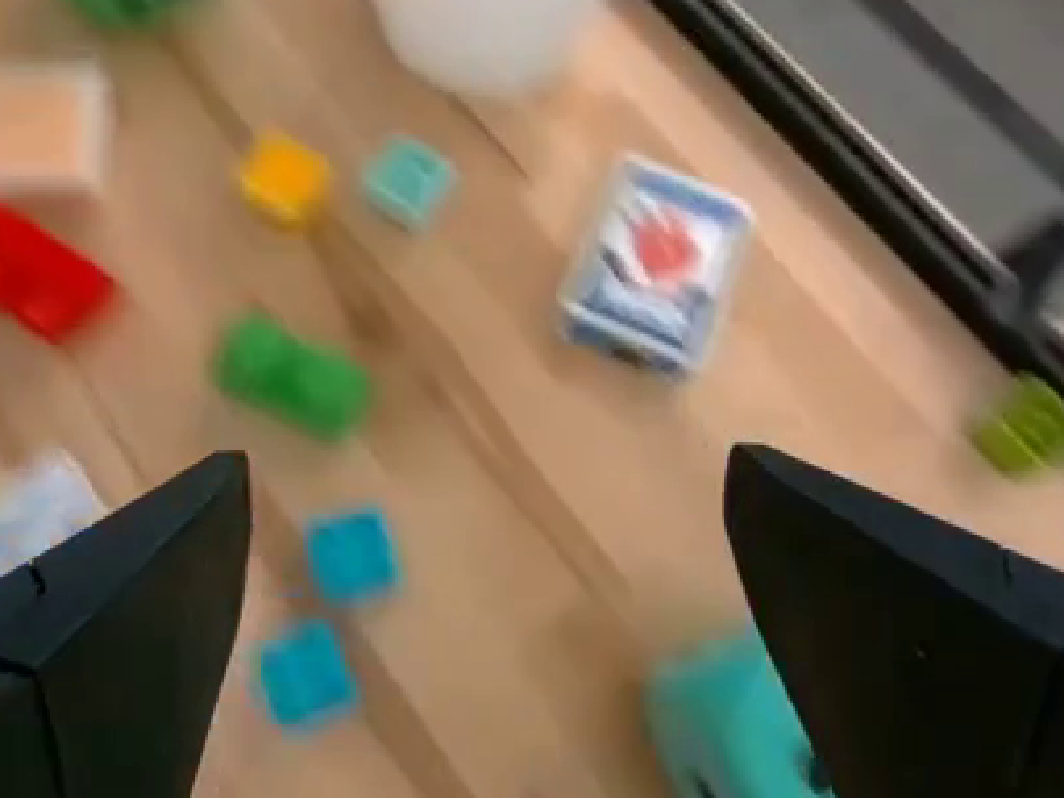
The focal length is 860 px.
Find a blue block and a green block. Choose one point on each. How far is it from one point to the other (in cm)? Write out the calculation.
Blue block: pixel (309, 686), depth ~ 32.0 cm
Green block: pixel (298, 380), depth ~ 35.0 cm
Difference across the image ~ 11.3 cm
Depth difference = 35.0 - 32.0 = 3.0 cm
Straight-line distance = sqrt(difference across the image**2 + depth difference**2) = sqrt(11.3**2 + 3.0**2) = 11.7 cm
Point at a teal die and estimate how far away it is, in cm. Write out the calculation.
Pixel: (409, 175)
Edge pixels: (374, 159), (442, 204)
Apparent span = sqrt((442 - 374)**2 + (204 - 159)**2) = 82 px
Real span ~ 3.9 cm
Depth = focal length * real span / apparent span = 860 * 3.9 / 82 = 40.9 cm
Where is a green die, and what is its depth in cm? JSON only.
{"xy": [1036, 433], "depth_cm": 37.4}
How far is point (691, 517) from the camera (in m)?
0.37
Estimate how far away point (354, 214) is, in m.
0.42
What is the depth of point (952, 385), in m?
0.40
